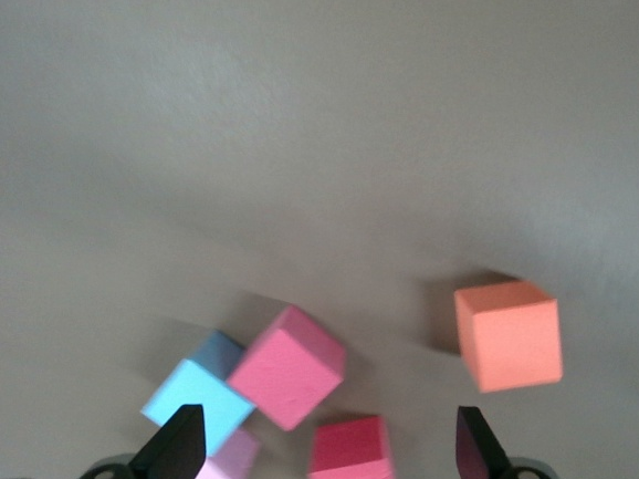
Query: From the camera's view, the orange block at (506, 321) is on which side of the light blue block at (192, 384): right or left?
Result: right
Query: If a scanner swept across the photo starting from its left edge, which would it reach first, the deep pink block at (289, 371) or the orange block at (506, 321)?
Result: the deep pink block
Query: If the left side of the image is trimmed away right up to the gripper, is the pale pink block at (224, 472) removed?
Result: yes
